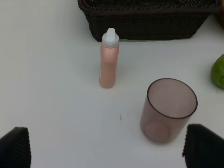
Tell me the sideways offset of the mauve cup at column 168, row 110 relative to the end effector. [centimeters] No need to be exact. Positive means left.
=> -11
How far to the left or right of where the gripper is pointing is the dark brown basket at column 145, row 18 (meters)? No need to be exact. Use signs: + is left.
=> -0.09
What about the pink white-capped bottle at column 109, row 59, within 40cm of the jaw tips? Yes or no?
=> yes
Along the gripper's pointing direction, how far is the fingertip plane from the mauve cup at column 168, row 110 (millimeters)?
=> 243
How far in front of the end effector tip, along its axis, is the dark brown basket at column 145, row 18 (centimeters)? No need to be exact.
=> 40
